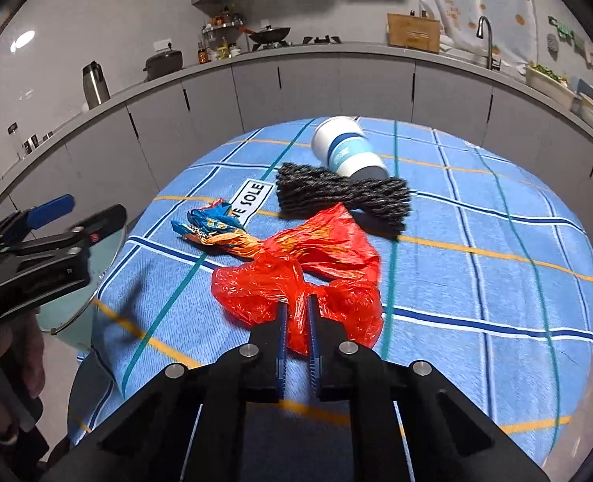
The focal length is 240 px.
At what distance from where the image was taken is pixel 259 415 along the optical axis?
0.107 metres

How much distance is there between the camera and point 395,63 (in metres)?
0.913

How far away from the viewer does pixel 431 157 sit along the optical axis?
0.305m

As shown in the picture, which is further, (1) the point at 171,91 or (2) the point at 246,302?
(1) the point at 171,91

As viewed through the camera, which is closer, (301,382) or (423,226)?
(301,382)

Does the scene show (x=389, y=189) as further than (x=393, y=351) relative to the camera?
Yes

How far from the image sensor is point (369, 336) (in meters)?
0.119

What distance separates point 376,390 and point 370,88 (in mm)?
1408

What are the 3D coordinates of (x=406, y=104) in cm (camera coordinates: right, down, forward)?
(59.1, -73.3, 104.9)

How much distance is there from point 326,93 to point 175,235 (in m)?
1.376

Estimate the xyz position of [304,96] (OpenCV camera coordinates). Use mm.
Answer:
(54, -907, 1320)

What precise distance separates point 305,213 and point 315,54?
1.356m

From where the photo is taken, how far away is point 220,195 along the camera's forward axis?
0.262m

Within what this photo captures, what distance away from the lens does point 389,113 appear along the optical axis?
1141mm

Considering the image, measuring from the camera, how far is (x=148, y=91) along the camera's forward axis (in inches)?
37.75

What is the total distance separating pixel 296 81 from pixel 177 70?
83.6 cm

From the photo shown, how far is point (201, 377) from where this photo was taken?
69 millimetres
